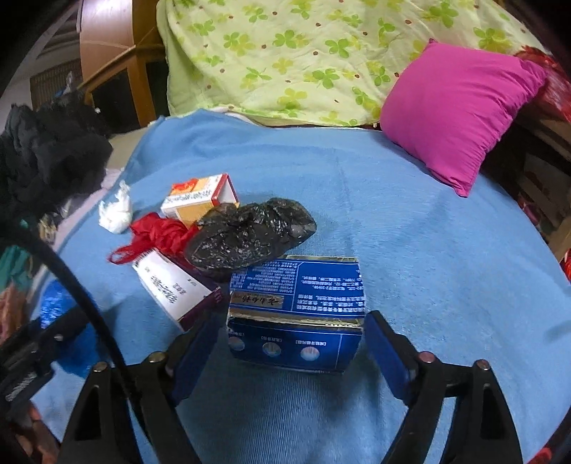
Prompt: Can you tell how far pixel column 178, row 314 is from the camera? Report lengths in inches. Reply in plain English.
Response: I'd say 5.6 inches.

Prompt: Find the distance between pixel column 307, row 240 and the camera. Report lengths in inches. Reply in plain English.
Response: It's about 8.5 inches away.

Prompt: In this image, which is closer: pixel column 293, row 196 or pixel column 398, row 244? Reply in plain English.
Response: Pixel column 398, row 244 is nearer.

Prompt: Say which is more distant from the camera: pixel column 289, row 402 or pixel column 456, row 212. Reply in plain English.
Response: It's pixel column 456, row 212.

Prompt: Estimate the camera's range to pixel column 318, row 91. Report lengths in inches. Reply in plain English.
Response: Looks like 23.8 inches.

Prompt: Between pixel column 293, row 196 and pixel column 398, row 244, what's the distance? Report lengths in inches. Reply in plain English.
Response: Around 5.6 inches, point to point.

